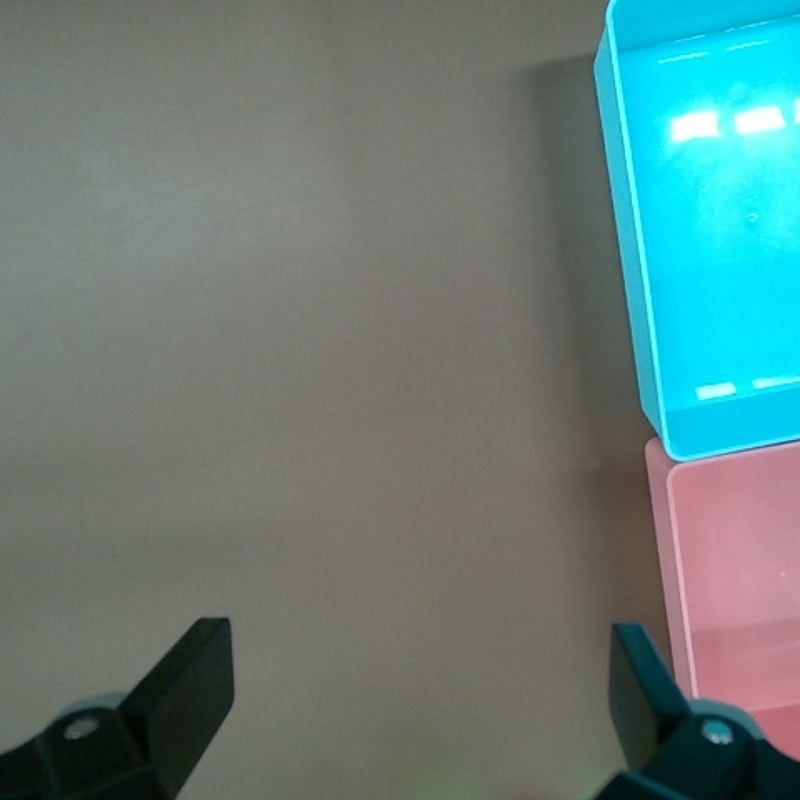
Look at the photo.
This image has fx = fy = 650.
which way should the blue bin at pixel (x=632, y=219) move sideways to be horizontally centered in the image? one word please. left
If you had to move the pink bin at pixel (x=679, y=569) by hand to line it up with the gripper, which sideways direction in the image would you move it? left
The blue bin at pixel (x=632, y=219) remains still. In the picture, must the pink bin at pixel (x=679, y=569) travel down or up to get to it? up
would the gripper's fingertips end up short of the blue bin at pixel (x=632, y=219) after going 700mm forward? no
